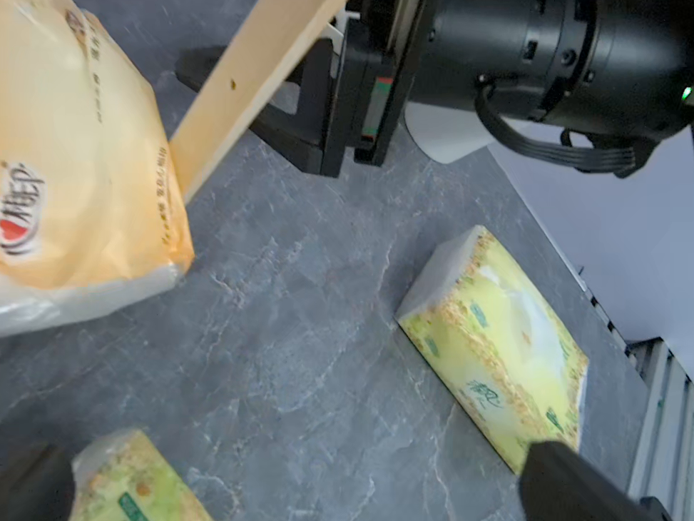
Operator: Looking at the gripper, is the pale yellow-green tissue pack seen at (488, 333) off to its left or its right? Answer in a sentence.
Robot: The pale yellow-green tissue pack seen at (488, 333) lies to the gripper's right.
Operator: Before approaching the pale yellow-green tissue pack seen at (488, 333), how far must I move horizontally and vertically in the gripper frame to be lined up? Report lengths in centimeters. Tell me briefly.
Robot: It's 12.2cm right and 11.4cm down.
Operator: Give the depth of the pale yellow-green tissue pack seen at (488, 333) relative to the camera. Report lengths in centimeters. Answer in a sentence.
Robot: The camera sees the pale yellow-green tissue pack seen at (488, 333) at a depth of 29.2cm.
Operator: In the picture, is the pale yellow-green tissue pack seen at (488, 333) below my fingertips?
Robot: No.
